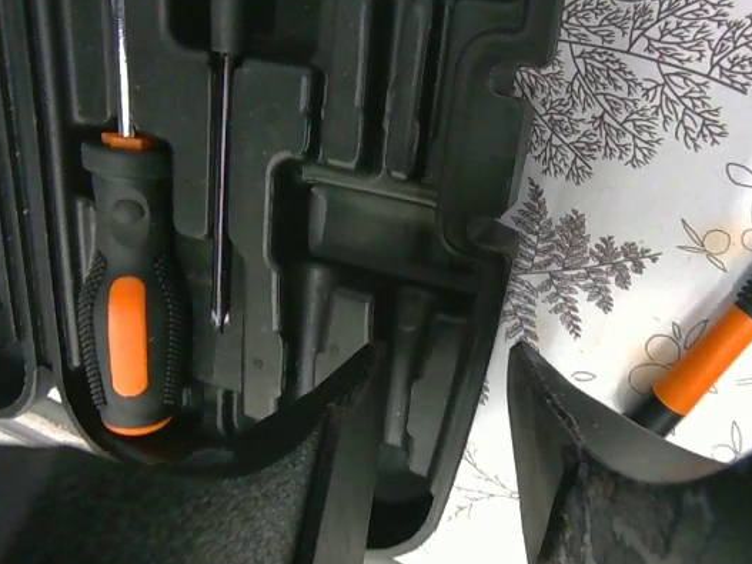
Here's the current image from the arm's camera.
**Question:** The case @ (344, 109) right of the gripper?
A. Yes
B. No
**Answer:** B. No

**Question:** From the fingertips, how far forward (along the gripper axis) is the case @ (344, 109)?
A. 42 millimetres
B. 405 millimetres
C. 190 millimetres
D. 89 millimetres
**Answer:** A. 42 millimetres

